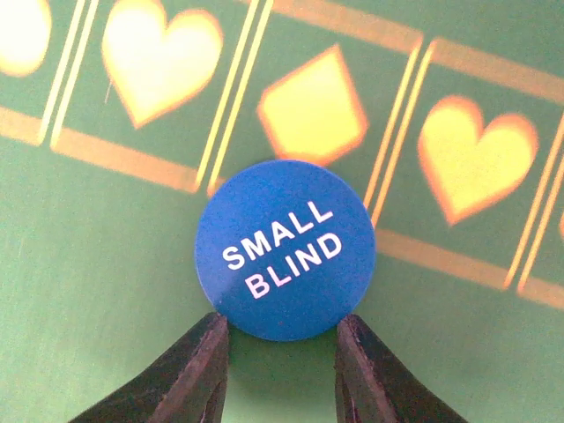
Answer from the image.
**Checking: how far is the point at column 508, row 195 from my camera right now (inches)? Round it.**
Looking through the camera, the point at column 508, row 195 is about 4 in away.

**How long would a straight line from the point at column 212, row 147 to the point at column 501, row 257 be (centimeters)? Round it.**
A string stretched from the point at column 212, row 147 to the point at column 501, row 257 would measure 8 cm.

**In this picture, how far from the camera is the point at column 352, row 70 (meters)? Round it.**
Relative to the camera, the point at column 352, row 70 sits at a depth of 0.09 m.

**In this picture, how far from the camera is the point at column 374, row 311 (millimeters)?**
From the lens, the point at column 374, row 311 is about 95 mm away.

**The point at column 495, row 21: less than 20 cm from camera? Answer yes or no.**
yes

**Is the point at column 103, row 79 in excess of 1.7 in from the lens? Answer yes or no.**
yes

